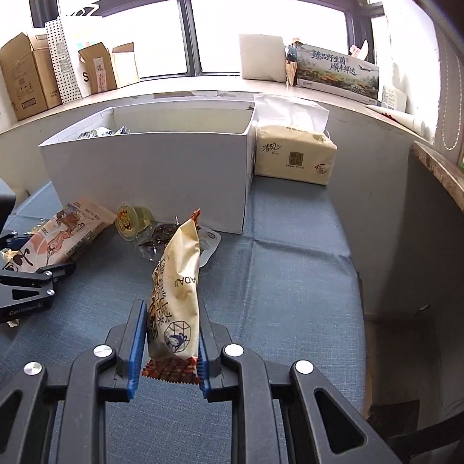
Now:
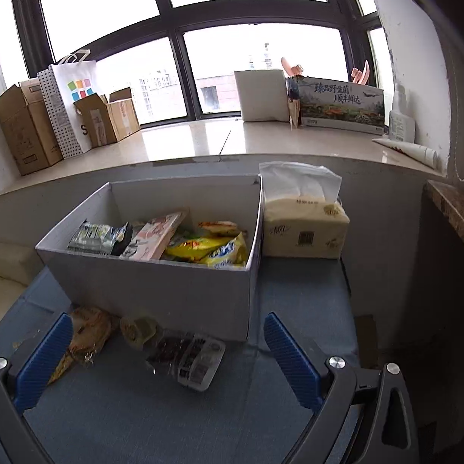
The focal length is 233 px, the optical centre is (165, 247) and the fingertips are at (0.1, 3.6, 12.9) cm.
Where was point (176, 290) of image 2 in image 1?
[175, 163]
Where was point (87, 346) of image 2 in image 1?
[79, 236]
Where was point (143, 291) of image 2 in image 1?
[142, 171]
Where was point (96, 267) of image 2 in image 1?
[96, 149]
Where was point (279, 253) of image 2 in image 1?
[270, 172]
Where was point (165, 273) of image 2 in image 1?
[165, 144]
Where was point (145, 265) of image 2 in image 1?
[144, 136]
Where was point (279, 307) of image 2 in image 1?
[273, 211]
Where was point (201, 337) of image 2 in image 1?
[196, 225]
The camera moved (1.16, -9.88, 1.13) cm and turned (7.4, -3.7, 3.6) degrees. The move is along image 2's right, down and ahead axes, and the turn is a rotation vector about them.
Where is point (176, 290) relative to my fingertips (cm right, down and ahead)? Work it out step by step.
In image 1: (175, 163)
Lens distortion: small
With the camera's turn undone = (175, 163) rotated by (-7.4, 3.7, -3.6) degrees = (185, 194)
Disparity in y = 194 - 290 = -96 px
Pixels from centre = 194 - 247 = -53 px
Depth = (focal length * move down - pixels from centre * move ahead) / disparity = (233 * (-9.88) - (-53) * 1.13) / (-96) = (-2302.04 - (-59.89)) / (-96) = -2242.15 / (-96) = 23.4 cm
Right of the camera = (x - centre x) * depth / focal length = (176 - 165) * 23.4 / 233 = 1.1 cm
Down from the camera = (y - centre y) * depth / focal length = (290 - 247) * 23.4 / 233 = 4.3 cm
Offset = (right, down, depth) - fingertips = (1.1, 4.3, 23.4) - (0.1, 3.6, 12.9) = (1.0, 0.7, 10.5) cm
Is that point where the fingertips would close? no
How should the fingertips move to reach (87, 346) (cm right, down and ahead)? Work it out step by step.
In image 1: (79, 236)
Lens distortion: too large to triangulate
Depth by eye ≈ 27.3 cm
Right of the camera ≈ -10.3 cm
Down from the camera ≈ 13.0 cm
Offset = (right, down, depth) - fingertips = (-10.3, 13.0, 27.3) - (0.1, 3.6, 12.9) = (-10.4, 9.4, 14.4) cm
Is that point where the fingertips would close? no
